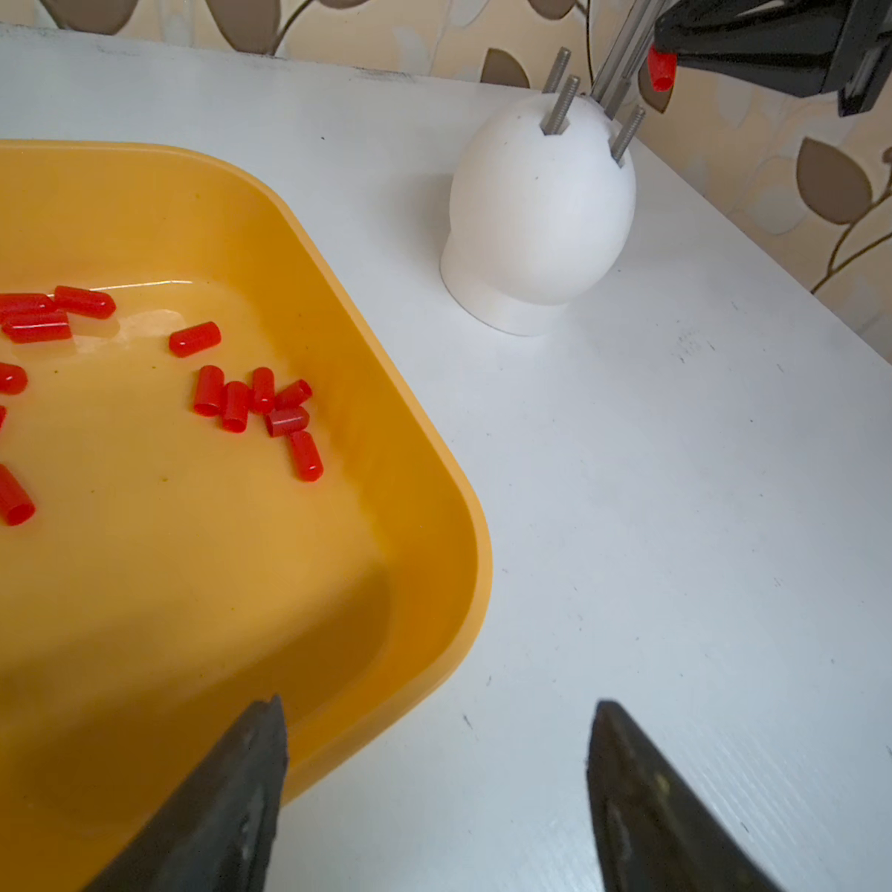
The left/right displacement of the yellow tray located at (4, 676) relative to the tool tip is 14 centimetres left.
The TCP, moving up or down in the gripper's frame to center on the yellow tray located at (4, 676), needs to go 4 centimetres down.
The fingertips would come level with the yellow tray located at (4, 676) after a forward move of 5 centimetres.
